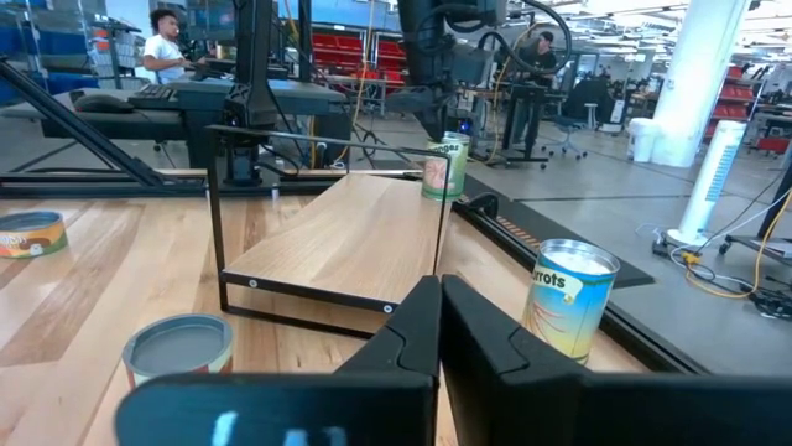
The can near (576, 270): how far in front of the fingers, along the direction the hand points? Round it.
0.20m.

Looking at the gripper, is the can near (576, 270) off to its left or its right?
Right.

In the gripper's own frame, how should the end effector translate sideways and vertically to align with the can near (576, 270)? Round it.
Right: 0.13m / down: 0.10m.

